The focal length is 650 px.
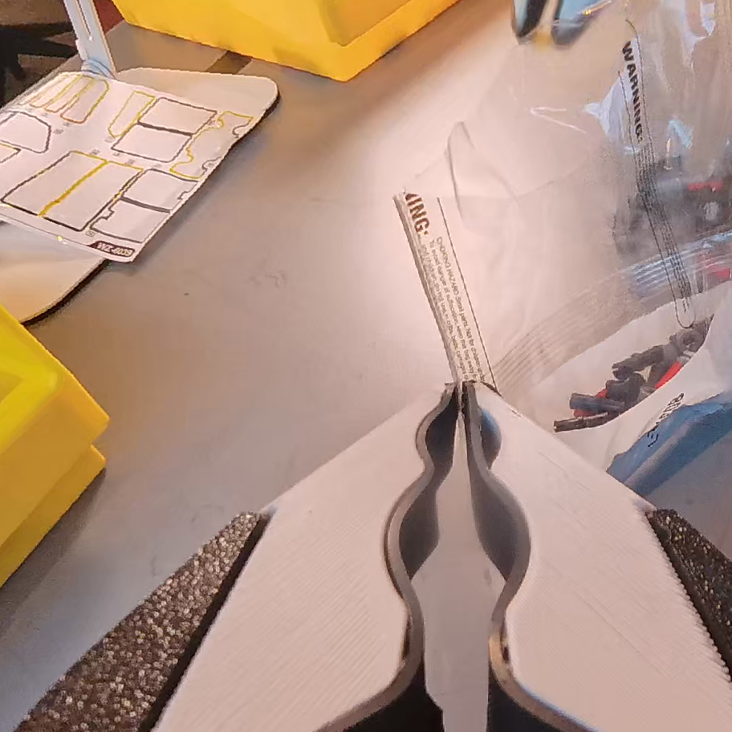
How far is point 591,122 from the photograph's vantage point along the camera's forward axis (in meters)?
0.144

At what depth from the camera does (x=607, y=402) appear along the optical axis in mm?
161

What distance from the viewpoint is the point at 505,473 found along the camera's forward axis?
0.336 feet

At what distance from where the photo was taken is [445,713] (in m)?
0.163

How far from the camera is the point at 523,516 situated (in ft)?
0.301

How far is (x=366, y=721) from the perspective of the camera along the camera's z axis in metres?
0.063

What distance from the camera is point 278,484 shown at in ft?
0.777
